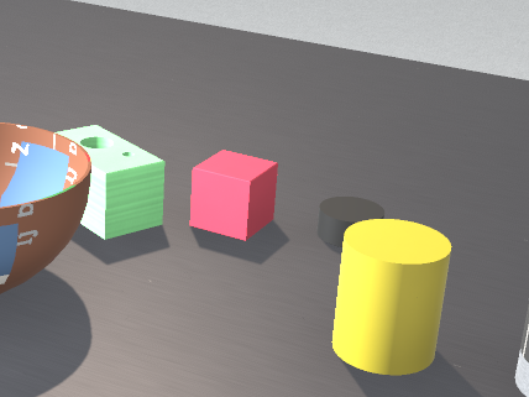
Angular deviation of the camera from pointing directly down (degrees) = 67
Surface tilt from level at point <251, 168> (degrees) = 0
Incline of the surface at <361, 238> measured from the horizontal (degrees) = 0
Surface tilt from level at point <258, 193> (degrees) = 90
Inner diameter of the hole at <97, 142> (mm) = 19
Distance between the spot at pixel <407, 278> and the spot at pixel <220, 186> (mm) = 158
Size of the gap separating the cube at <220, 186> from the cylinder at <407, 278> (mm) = 99
